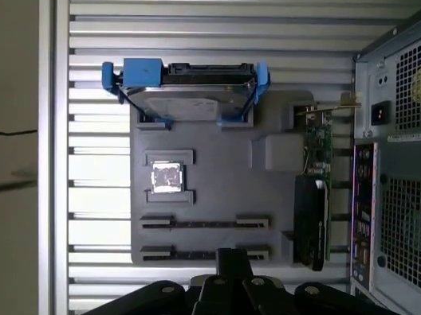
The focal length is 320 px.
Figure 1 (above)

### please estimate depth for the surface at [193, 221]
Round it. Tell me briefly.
Estimated at 37 centimetres.

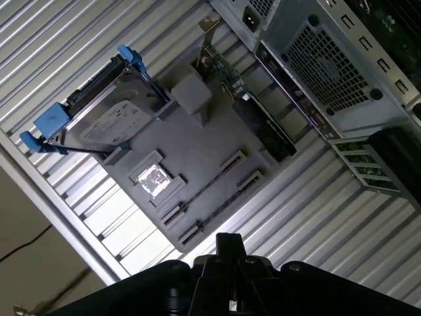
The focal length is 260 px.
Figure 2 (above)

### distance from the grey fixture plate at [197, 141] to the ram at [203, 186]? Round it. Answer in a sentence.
The distance is about 7 centimetres.

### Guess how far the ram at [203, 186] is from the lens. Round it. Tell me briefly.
Close to 37 centimetres.

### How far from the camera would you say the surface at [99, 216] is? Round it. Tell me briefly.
37 centimetres or so.

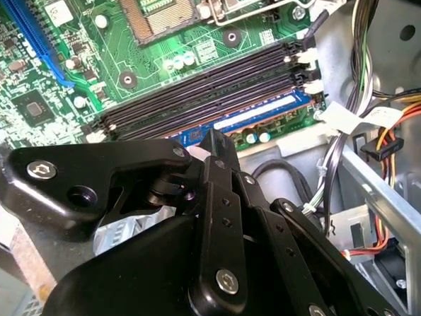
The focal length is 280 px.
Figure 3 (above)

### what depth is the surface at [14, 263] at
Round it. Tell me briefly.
Depth: 7 centimetres.

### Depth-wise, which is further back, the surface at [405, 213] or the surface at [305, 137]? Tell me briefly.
Farther: the surface at [305, 137]

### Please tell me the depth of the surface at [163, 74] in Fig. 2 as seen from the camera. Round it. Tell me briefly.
Around 37 centimetres.

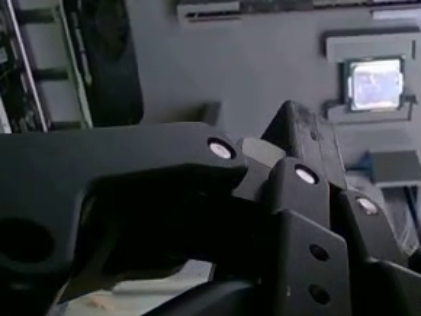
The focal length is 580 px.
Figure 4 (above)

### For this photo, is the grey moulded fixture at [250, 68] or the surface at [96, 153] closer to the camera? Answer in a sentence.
The closer one is the surface at [96, 153].

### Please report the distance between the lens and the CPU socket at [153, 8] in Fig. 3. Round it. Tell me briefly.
17 centimetres or so.

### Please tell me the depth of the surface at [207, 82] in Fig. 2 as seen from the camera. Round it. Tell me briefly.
Looks like 36 centimetres.

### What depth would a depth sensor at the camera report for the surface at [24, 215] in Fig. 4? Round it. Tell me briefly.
Looks like 7 centimetres.

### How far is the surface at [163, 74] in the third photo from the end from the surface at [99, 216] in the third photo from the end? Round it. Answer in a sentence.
They're about 22 centimetres apart.

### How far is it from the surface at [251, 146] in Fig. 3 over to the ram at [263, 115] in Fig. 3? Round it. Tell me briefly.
Close to 6 centimetres.

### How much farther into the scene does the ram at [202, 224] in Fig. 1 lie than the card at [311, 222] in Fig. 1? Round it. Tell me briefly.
Looks like 6 centimetres.

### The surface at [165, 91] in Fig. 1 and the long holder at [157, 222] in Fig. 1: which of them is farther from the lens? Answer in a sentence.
The long holder at [157, 222] in Fig. 1 is further away.

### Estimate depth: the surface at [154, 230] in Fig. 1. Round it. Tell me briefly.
Approximately 37 centimetres.

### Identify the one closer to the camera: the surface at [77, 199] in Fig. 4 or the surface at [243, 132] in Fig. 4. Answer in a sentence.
The surface at [77, 199] in Fig. 4 is in front.

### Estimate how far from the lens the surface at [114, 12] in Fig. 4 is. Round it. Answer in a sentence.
It's about 31 centimetres away.

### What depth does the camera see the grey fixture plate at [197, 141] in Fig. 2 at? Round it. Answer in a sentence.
The grey fixture plate at [197, 141] in Fig. 2 sits about 36 centimetres away.

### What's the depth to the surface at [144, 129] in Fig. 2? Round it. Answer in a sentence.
It's roughly 36 centimetres from the lens.

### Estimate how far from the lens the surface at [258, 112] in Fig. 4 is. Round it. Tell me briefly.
Estimated at 38 centimetres.

